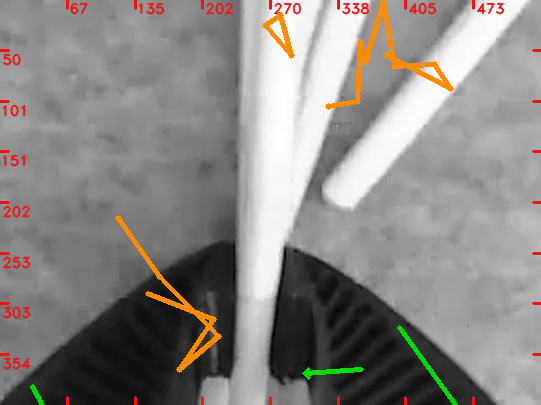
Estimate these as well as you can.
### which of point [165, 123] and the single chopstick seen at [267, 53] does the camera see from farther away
point [165, 123]

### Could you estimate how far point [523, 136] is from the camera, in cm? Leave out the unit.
13.0

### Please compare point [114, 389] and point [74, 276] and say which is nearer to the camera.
point [114, 389]

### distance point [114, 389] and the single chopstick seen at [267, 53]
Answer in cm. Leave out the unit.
4.4

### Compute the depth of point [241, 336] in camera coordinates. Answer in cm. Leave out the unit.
12.7

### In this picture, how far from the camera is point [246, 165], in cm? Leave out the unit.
11.3

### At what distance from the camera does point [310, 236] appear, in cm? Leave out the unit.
14.4

